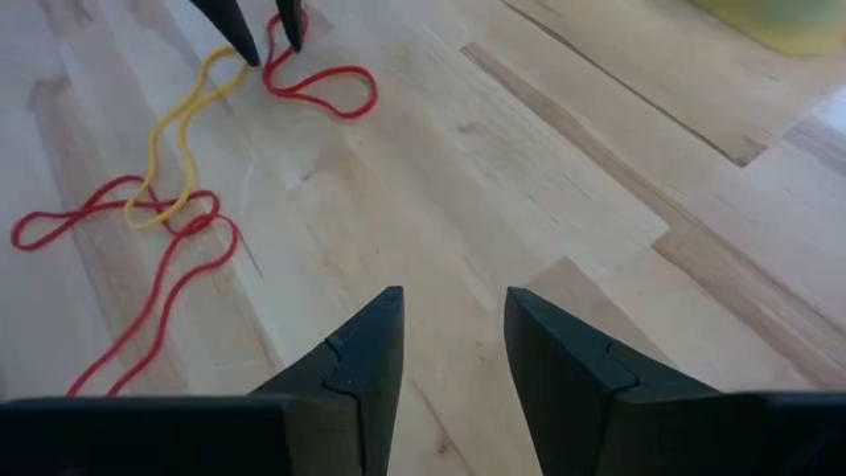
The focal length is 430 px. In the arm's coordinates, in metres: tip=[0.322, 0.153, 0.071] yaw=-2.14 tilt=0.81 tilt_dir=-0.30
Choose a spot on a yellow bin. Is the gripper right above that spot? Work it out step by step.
Yellow bin: pixel (797, 25)
Where the gripper would land: (498, 356)
Gap right in the image ≈ 0.161 m
Gap up in the image ≈ 0.161 m
Image right, in the arm's axes = (cos(yaw), sin(yaw)) = (cos(-2.14), sin(-2.14)) = (-0.539, -0.842)
Image up, in the arm's axes = (-sin(yaw), cos(yaw)) = (0.842, -0.539)
Move = gap right × image right + gap up × image up = 0.161 × (-0.539, -0.842) + 0.161 × (0.842, -0.539) = (0.049, -0.222) m
New position = tip + move = (0.322, 0.153) + (0.049, -0.222) = (0.371, -0.069) m
Distance to move = √(0.049² + (-0.222)²) = 0.227 m
Lined up (within 0.02 m)? 0.227 ≥ 0.02, so no
